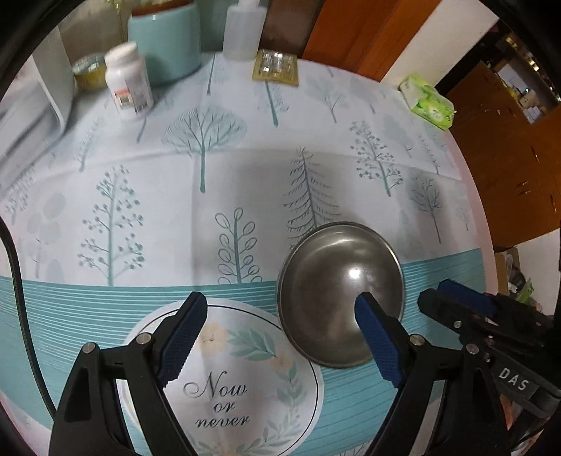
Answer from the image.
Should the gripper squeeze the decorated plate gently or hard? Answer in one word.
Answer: Gently
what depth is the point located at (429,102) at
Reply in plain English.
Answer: Roughly 31.8 cm from the viewpoint.
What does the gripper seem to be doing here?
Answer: Handling a metal bowl by a plate
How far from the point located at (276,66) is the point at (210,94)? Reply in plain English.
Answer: About 12.9 cm.
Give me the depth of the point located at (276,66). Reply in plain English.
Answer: About 26.9 cm from the camera.
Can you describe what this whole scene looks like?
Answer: A black gripper reaches over a table covered with a cloth printed with trees and leafy sprigs. A shiny metal bowl and a white plate with leaf decorations sit near its fingers. Small containers and packets are scattered towards the far edge of the table.
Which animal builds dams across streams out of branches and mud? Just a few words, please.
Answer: The beaver
